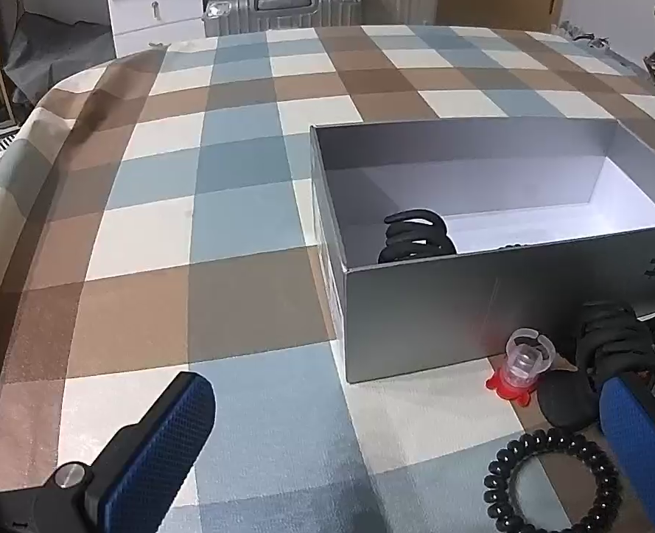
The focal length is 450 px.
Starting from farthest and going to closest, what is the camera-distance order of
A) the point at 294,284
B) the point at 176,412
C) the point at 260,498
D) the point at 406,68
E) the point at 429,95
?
the point at 406,68, the point at 429,95, the point at 294,284, the point at 260,498, the point at 176,412

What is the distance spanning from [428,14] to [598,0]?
3.292 ft

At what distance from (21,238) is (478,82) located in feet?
1.368

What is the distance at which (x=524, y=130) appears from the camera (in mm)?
215

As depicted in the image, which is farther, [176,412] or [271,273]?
[271,273]

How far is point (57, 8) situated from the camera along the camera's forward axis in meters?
1.480

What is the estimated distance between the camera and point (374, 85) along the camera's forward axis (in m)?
0.396

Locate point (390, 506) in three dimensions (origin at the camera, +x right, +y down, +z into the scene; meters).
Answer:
(0.019, 0.084, 0.142)

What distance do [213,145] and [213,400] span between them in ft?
0.806

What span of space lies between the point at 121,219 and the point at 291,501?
197 millimetres

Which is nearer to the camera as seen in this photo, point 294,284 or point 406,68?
point 294,284

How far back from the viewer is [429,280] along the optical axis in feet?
0.466

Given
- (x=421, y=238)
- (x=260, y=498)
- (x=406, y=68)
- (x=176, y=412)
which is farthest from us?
(x=406, y=68)

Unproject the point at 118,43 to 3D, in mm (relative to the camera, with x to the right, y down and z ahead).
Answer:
(-762, -747, 1326)

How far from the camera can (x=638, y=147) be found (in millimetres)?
202

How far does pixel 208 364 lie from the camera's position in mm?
188

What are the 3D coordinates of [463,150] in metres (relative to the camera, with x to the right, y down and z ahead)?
(0.069, -0.060, 0.220)

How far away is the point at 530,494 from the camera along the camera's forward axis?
138 millimetres

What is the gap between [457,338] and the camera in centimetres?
16.8

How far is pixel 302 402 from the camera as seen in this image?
0.570 ft

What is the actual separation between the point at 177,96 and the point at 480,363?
359 millimetres

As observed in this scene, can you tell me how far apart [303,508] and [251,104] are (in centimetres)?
32.2

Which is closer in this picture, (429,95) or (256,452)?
(256,452)
